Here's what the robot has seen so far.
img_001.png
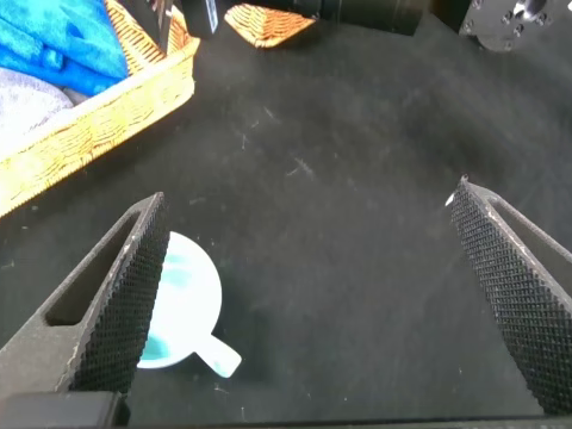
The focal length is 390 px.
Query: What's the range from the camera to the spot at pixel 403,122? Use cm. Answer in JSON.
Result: {"value_cm": 45.2}
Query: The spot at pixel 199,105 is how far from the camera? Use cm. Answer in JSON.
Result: {"value_cm": 38.9}
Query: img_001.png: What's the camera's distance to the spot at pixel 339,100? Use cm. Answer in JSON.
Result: {"value_cm": 44.1}
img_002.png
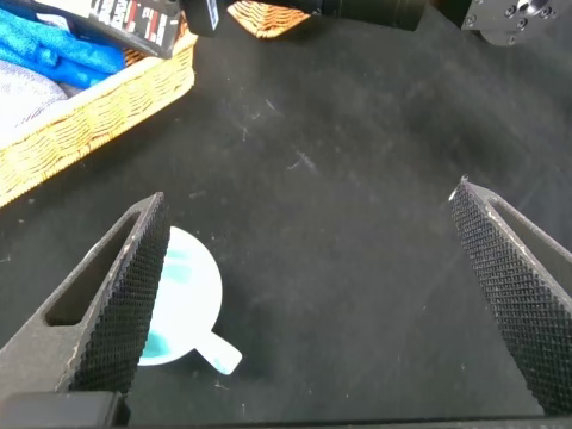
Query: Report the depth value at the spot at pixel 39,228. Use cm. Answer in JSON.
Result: {"value_cm": 29.5}
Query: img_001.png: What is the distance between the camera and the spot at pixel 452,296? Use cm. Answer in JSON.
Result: {"value_cm": 37.4}
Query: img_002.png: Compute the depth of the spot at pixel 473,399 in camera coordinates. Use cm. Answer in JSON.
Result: {"value_cm": 33.2}
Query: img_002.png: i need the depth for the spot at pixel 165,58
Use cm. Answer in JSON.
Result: {"value_cm": 30.6}
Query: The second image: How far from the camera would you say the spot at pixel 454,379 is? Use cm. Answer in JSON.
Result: {"value_cm": 33.5}
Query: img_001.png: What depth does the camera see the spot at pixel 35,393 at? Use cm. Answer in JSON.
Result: {"value_cm": 6.0}
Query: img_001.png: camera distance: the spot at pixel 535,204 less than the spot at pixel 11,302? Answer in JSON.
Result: {"value": false}
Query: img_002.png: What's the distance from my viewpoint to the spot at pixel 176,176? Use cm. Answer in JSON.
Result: {"value_cm": 34.2}
